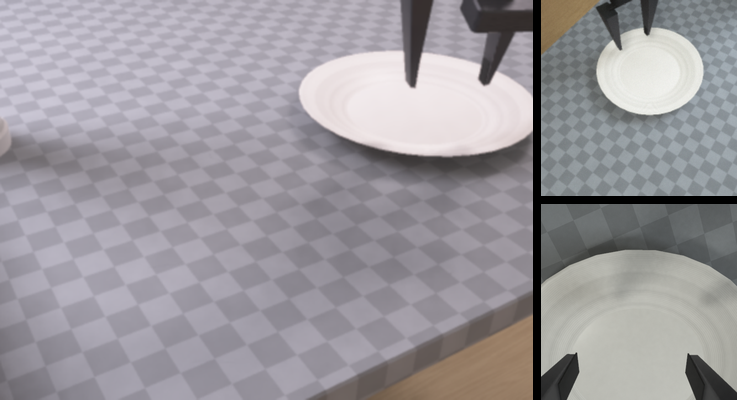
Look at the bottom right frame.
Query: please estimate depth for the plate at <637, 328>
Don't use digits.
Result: seventeen centimetres
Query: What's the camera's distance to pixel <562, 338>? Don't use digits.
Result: sixteen centimetres
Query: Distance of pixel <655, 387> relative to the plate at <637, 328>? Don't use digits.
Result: eight centimetres
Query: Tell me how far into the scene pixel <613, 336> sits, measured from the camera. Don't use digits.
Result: seventeen centimetres
